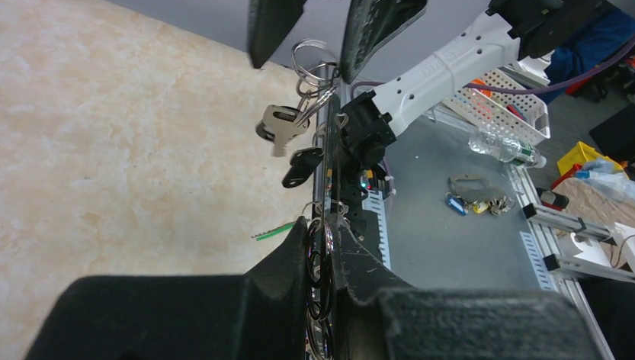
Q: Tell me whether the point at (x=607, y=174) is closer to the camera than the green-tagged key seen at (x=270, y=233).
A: nope
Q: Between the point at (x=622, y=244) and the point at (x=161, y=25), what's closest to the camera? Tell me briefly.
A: The point at (x=161, y=25) is nearer the lens.
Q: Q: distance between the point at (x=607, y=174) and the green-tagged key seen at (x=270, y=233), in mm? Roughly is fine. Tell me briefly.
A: Close to 2701mm.
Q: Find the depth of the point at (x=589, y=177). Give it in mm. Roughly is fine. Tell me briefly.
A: 2184mm, roughly.
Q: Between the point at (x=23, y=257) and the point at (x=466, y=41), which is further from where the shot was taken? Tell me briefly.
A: The point at (x=466, y=41) is the more distant one.
